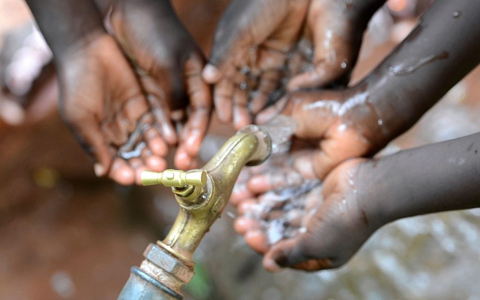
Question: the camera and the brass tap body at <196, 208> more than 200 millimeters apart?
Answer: yes

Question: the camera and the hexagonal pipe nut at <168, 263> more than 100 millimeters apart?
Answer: yes

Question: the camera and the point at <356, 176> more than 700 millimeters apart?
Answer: no

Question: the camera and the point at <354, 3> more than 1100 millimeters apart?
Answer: no

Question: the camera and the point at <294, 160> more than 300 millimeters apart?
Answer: yes

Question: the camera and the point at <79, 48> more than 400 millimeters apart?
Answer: yes

